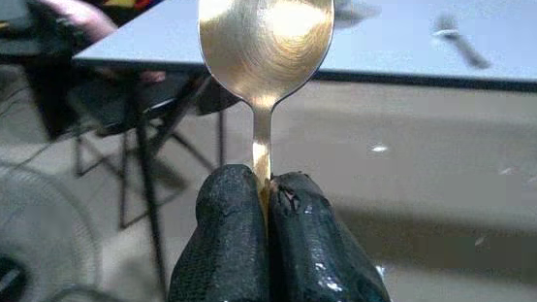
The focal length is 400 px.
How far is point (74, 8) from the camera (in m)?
1.01
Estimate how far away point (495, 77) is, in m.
0.48
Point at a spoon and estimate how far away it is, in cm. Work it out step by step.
Position in the image: (267, 14)
Edge pixels: (205, 60), (323, 60)
Size in the image = 323 - 205 = 118 px
Real size ≈ 3.7 cm
Distance = focal length · real size / size in the image = 400 · 3.7 / 118 = 12.5 cm
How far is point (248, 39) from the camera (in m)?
0.12
